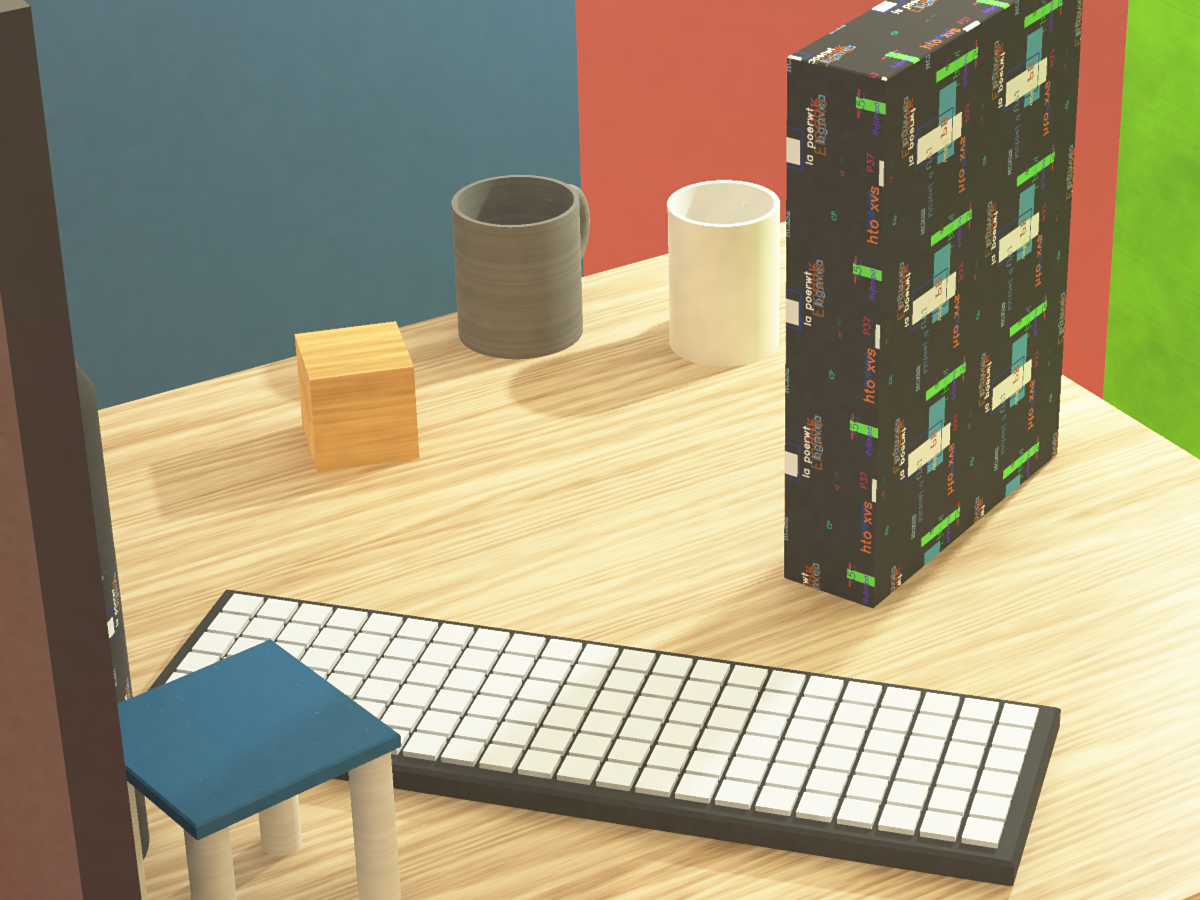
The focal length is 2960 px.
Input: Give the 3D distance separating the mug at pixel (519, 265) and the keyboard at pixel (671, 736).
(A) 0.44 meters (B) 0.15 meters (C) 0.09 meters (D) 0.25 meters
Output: A
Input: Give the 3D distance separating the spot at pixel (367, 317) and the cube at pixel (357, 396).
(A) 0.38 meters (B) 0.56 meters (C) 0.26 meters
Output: B
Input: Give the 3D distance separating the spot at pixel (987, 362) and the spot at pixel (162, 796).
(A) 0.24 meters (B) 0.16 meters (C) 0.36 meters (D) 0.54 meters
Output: D
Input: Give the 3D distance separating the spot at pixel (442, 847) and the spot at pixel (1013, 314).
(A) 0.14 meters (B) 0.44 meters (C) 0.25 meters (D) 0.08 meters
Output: B
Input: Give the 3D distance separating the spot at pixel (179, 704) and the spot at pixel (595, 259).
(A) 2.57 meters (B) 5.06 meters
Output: A
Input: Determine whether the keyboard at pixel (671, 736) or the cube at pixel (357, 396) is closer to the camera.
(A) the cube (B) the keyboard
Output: B
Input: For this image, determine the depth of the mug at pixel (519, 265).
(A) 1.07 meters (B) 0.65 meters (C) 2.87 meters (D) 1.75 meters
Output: D
